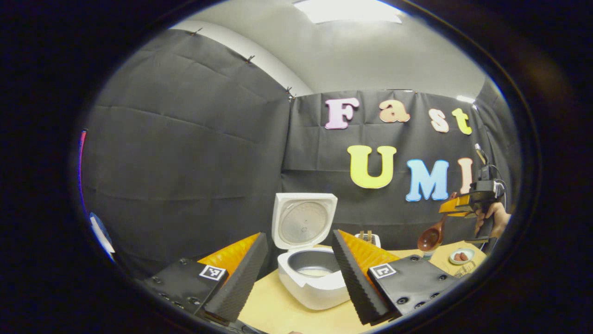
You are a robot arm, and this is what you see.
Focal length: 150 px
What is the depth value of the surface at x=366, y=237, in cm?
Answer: Close to 63.7 centimetres.
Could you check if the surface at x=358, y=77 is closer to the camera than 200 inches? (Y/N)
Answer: Y
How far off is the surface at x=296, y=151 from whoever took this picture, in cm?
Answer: Around 129.7 centimetres.
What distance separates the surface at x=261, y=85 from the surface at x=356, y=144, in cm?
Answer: approx 98.3 centimetres
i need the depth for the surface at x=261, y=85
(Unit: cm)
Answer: Looks like 107.2 centimetres.
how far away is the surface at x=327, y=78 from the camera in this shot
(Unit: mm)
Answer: Looks like 2460 millimetres.
